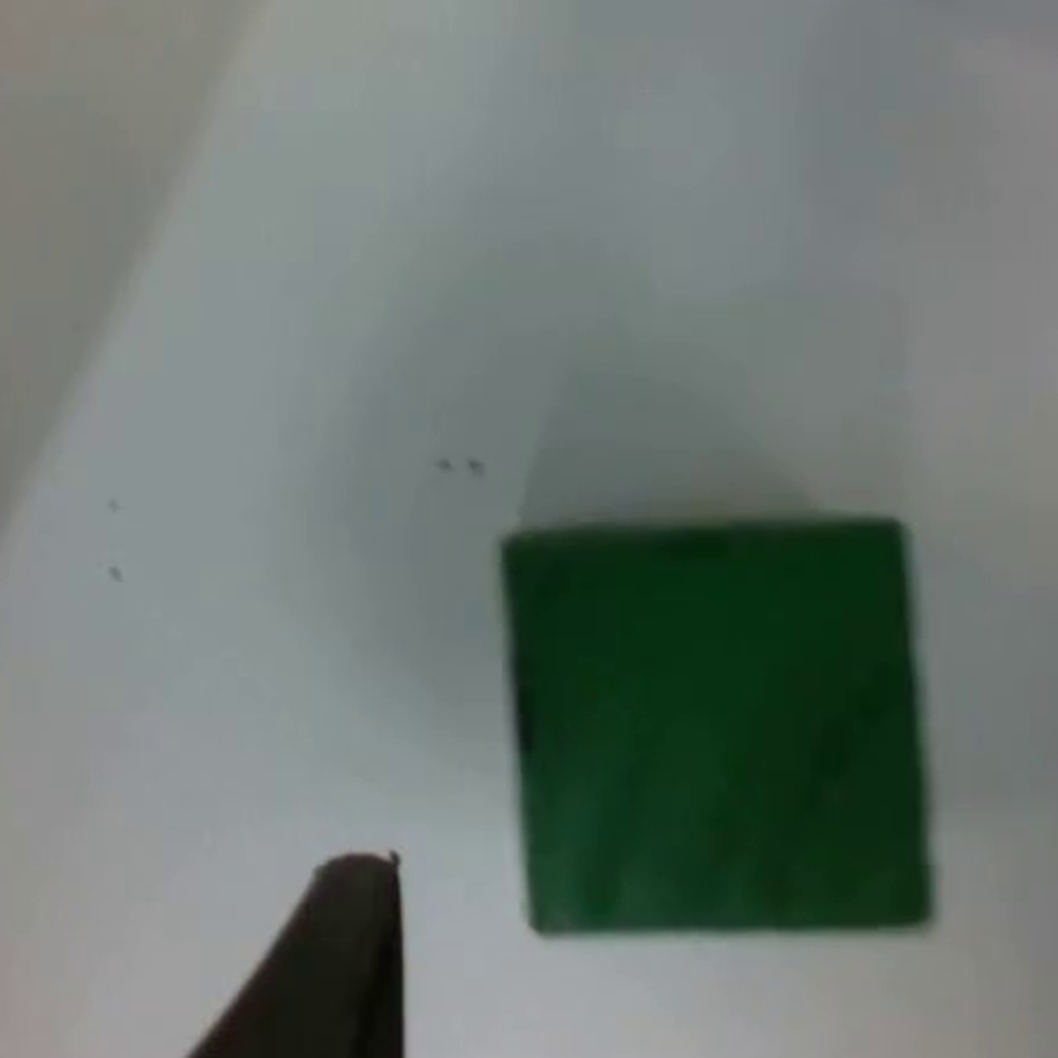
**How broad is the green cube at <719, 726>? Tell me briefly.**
4.8 centimeters wide.

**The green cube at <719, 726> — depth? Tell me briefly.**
Estimated at 17.3 centimeters.

